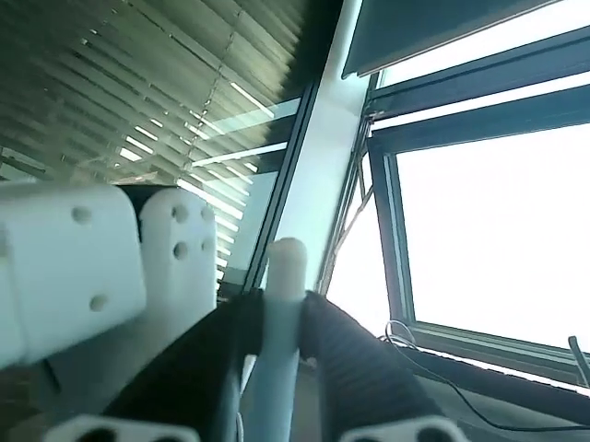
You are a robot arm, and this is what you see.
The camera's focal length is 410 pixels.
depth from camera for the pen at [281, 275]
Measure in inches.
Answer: 4.9 inches
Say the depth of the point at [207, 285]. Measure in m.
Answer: 0.129 meters
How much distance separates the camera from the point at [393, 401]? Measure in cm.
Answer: 8.5 centimeters
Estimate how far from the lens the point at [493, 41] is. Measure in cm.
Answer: 77.8 centimeters
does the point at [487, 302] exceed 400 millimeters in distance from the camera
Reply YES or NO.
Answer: YES
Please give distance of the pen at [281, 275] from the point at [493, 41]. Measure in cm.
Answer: 82.4 centimeters
